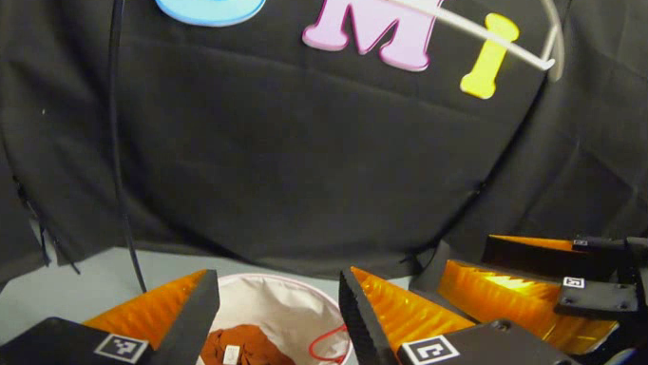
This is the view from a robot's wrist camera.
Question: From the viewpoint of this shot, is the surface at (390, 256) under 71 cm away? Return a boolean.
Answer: False

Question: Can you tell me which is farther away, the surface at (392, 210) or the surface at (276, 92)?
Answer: The surface at (392, 210).

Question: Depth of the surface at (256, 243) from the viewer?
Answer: 104.7 cm.

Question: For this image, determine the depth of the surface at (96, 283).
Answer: 85.8 cm.

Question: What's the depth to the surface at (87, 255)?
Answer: 91.6 cm.

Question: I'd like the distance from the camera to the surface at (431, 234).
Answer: 117.7 cm.

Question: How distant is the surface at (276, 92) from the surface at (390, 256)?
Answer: 89.4 cm.

